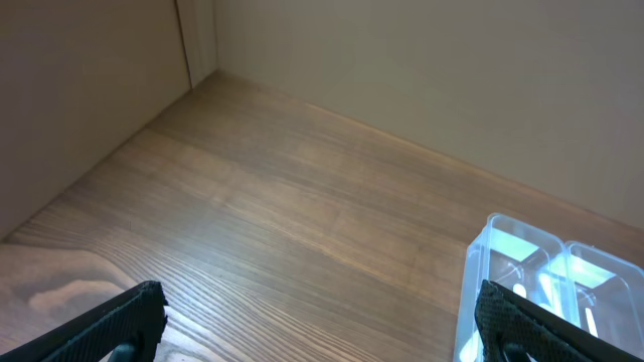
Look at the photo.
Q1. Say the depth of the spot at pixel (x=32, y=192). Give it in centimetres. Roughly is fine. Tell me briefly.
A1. In camera coordinates, the spot at pixel (x=32, y=192) has a depth of 53 cm.

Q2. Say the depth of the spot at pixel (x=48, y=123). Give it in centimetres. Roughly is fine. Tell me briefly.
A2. In camera coordinates, the spot at pixel (x=48, y=123) has a depth of 52 cm.

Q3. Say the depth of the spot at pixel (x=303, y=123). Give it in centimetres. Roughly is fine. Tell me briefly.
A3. In camera coordinates, the spot at pixel (x=303, y=123) has a depth of 79 cm.

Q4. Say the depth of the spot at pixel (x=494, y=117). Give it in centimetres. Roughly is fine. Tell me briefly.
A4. In camera coordinates, the spot at pixel (x=494, y=117) has a depth of 68 cm.

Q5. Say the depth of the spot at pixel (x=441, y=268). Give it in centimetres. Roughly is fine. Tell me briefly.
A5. In camera coordinates, the spot at pixel (x=441, y=268) has a depth of 60 cm.

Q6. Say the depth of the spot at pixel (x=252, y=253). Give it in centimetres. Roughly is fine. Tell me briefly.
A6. In camera coordinates, the spot at pixel (x=252, y=253) has a depth of 56 cm.

